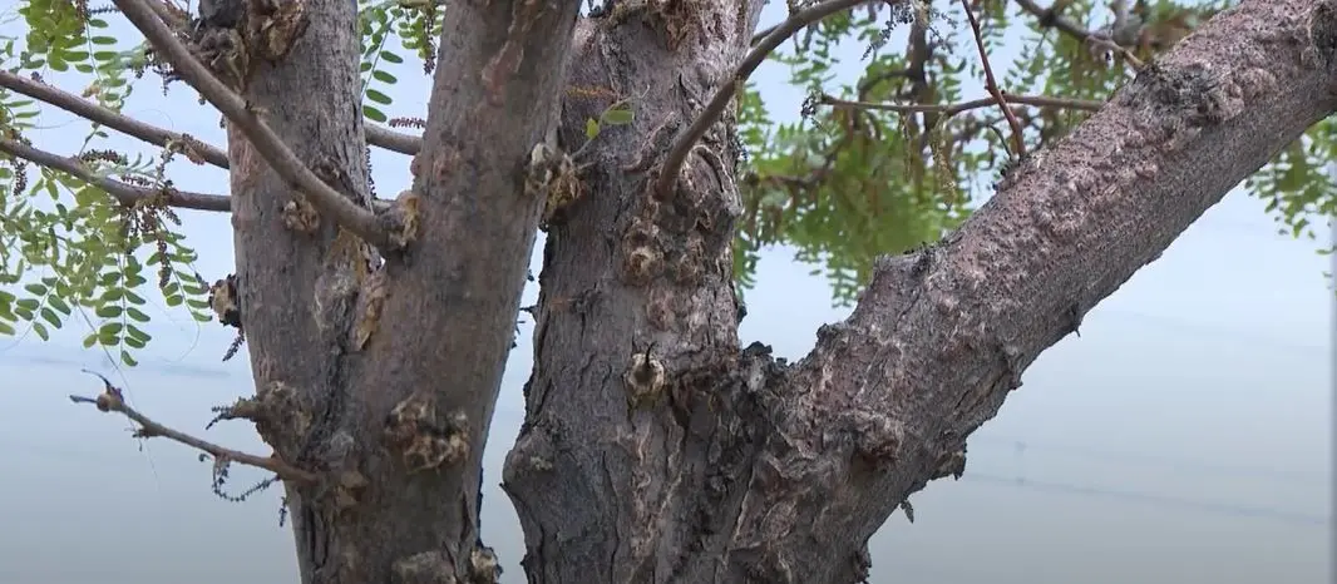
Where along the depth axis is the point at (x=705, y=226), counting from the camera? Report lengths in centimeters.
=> 140.0cm
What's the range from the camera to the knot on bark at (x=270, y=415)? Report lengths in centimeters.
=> 129.0cm
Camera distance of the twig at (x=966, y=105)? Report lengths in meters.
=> 1.413m
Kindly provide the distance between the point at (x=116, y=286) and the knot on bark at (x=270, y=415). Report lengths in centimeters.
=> 43.3cm
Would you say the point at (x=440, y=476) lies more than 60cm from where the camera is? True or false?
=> True
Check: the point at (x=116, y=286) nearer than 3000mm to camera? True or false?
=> True
